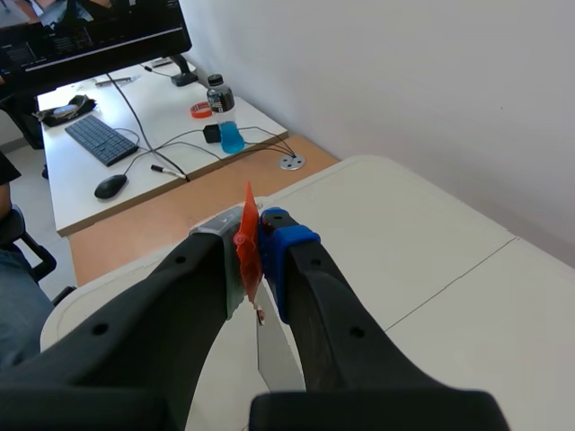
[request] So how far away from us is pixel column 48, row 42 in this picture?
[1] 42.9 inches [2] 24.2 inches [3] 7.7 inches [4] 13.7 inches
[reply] [1] 42.9 inches
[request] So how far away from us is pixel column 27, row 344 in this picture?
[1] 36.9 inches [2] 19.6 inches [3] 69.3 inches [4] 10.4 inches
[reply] [1] 36.9 inches
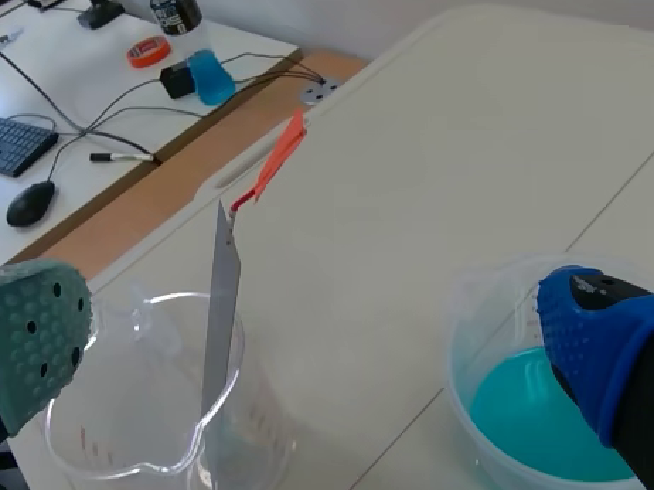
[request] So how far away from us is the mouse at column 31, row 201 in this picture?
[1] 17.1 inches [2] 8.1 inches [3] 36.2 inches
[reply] [3] 36.2 inches
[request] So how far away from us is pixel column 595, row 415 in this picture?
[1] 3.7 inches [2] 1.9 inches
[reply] [1] 3.7 inches
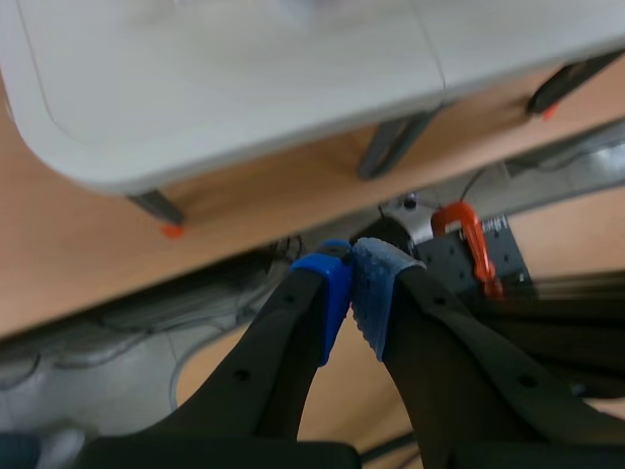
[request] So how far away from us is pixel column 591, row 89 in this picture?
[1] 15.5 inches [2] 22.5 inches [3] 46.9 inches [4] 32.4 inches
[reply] [2] 22.5 inches
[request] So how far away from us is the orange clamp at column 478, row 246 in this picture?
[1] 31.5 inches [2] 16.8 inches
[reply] [2] 16.8 inches
